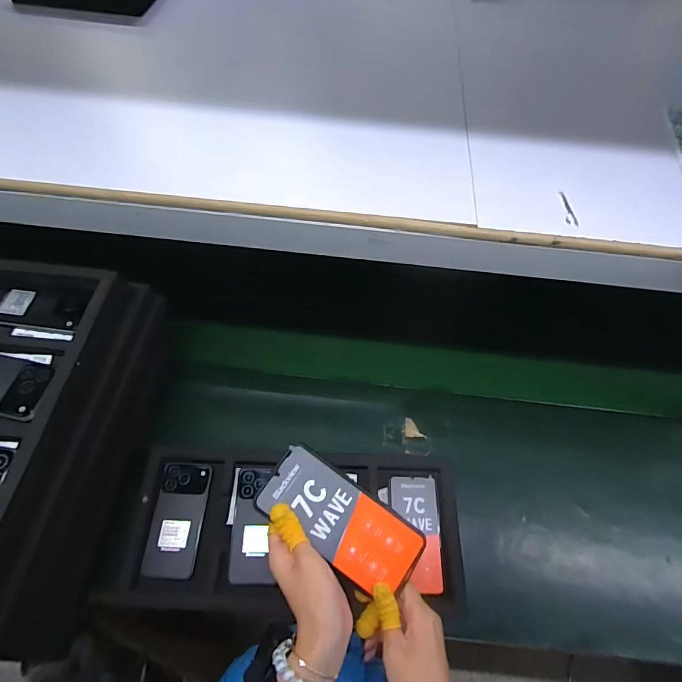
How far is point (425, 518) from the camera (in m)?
0.613
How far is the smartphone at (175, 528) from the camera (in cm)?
61.3
